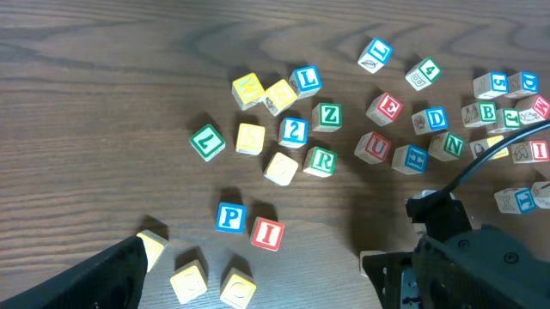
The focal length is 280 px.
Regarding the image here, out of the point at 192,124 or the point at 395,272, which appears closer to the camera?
the point at 395,272

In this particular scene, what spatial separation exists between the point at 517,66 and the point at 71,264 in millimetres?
705

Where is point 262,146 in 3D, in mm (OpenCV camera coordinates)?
(-17, -10, 326)

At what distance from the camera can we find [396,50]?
424 mm

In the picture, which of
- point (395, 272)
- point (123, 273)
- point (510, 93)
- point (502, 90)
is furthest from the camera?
point (510, 93)

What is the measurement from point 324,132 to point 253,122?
9.6cm

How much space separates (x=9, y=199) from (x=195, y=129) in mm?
209

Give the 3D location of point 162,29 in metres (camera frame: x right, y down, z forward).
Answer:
(-0.148, -0.162, 0.359)

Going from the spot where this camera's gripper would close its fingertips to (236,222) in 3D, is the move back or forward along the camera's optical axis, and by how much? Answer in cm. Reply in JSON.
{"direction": "forward", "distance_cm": 21.5}

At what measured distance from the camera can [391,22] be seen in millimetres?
430

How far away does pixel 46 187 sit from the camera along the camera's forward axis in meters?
0.306

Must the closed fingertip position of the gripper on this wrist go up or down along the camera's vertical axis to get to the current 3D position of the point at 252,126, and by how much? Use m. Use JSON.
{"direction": "up", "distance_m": 0.067}

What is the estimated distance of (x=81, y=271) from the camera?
0.227ft

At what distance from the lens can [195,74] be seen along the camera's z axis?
35.8 centimetres

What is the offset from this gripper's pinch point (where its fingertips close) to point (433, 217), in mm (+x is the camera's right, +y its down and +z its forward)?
(146, 25, 162)

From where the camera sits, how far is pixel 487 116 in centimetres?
40.0

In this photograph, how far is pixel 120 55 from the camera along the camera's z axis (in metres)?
0.344

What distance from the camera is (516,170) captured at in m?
0.434

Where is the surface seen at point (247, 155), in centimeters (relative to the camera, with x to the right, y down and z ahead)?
(-3.8, 0.1, 35.5)

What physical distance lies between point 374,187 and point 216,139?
22.1 cm

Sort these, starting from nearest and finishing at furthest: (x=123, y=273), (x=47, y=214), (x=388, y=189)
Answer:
1. (x=123, y=273)
2. (x=47, y=214)
3. (x=388, y=189)

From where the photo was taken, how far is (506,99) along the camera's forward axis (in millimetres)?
450

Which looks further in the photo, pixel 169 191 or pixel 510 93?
pixel 510 93

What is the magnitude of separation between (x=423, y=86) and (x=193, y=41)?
0.328m

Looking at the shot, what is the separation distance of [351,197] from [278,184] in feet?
0.331

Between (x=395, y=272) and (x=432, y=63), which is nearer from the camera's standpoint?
(x=395, y=272)

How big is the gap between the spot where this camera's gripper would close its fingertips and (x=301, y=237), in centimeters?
26.8
